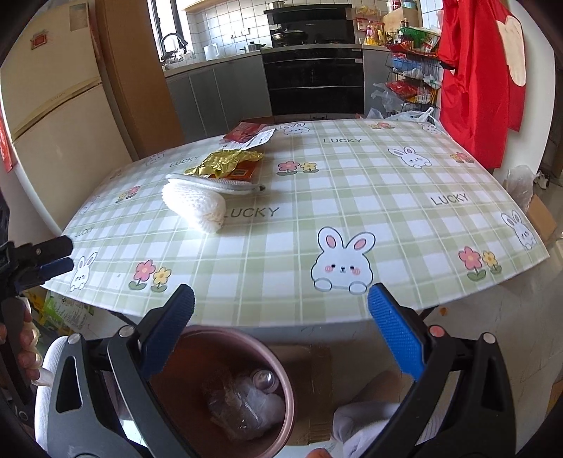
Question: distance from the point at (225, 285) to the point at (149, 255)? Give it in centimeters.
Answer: 15.3 centimeters.

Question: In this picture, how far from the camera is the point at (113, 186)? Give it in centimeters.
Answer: 54.1 centimeters.

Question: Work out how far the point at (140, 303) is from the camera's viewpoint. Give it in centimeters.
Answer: 23.2 centimeters.

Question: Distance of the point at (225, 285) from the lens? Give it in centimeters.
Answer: 24.2 centimeters.

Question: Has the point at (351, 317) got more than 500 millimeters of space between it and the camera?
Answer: No.

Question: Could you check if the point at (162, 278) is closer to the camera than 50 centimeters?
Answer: Yes.

